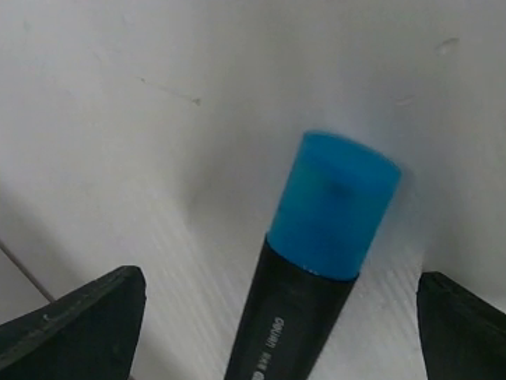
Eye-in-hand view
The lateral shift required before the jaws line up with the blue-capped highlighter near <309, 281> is 0.009 m right.
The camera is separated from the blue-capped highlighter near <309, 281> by 0.140 m.
